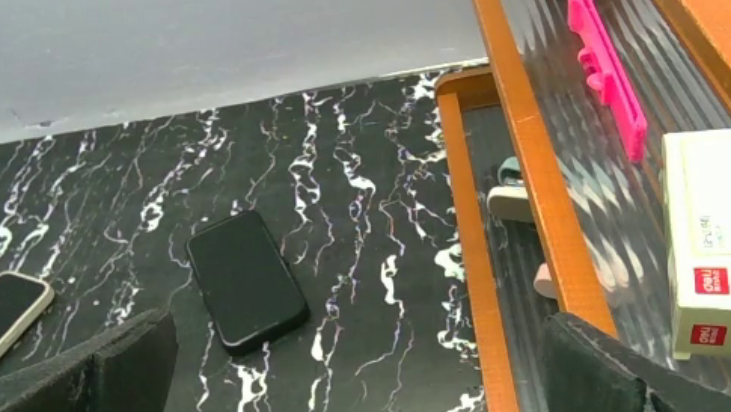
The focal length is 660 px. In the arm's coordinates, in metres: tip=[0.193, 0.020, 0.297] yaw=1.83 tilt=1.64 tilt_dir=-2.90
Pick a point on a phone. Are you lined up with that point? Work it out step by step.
Phone: at (252, 295)
Where the gripper would land if it went straight down: below the picture
Gap right in the picture ≈ -0.159 m
Gap up in the picture ≈ 0.262 m
Picture right, in the arm's axes = (cos(yaw), sin(yaw)) = (cos(1.83), sin(1.83)) = (-0.256, 0.967)
Picture up, in the arm's axes = (-sin(yaw), cos(yaw)) = (-0.967, -0.256)
Move = gap right · picture right + gap up · picture up = -0.159 · (-0.256, 0.967) + 0.262 · (-0.967, -0.256) = (-0.213, -0.221) m
Goal = tip + move = (0.193, 0.020) + (-0.213, -0.221) = (-0.020, -0.201) m
Distance to move = √((-0.213)² + (-0.221)²) = 0.307 m
Lined up (within 0.02 m)? 0.307 ≥ 0.02, so no
